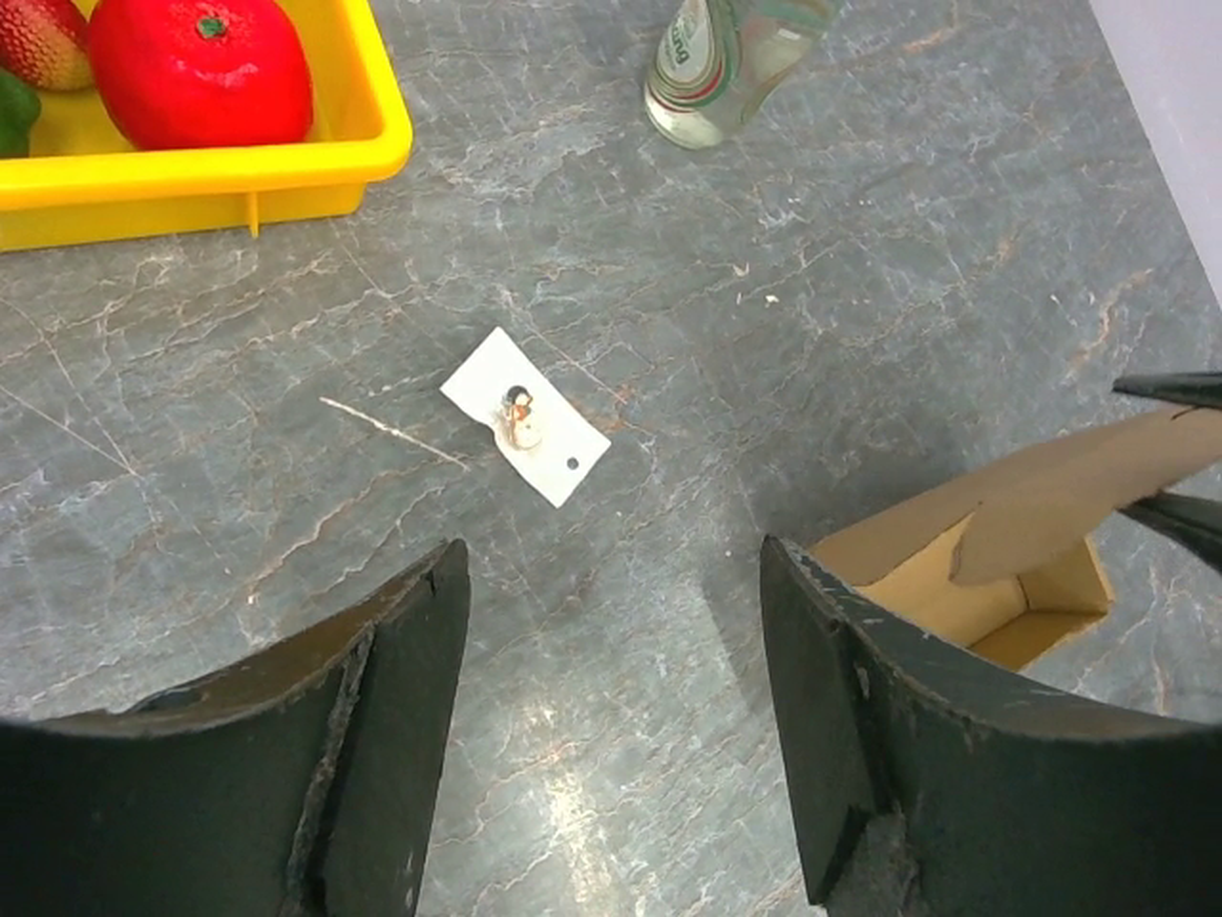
### Which of the white card at [569, 447] and the box at [83, 190] is at the front, depth-wise? Return JSON.
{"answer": "box"}

### In the real world, how long is the white card at [569, 447] in millimeters? Roughly is fine. Return JSON.
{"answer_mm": 78}

